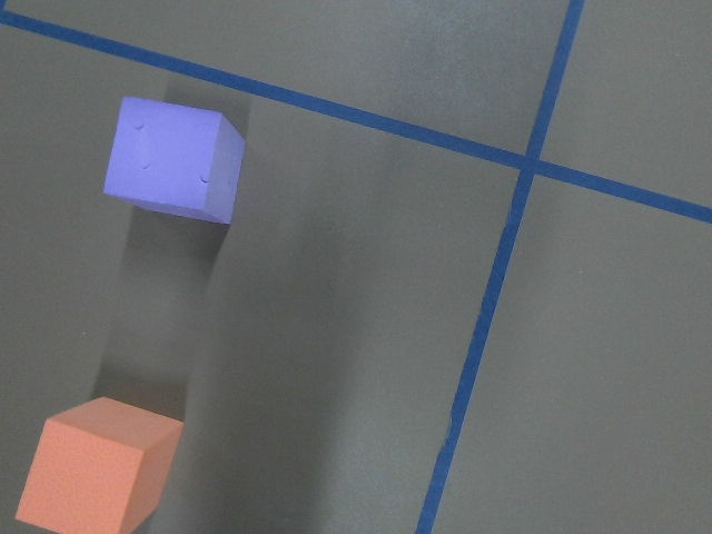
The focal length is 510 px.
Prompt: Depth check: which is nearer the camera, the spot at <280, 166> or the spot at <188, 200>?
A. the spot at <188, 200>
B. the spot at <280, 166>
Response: A.

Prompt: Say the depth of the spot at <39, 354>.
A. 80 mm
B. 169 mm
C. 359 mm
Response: C.

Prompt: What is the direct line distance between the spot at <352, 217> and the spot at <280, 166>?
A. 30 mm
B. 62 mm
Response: B.

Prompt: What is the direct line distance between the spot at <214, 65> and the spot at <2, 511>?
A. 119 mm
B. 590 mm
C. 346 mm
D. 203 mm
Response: C.

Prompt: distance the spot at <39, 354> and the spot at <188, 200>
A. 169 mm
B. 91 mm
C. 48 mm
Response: A.

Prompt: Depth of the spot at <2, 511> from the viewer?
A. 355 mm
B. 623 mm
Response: A.

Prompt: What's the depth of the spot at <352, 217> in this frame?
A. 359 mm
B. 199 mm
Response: A.

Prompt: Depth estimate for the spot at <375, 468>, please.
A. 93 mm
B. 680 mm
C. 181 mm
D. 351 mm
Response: D.

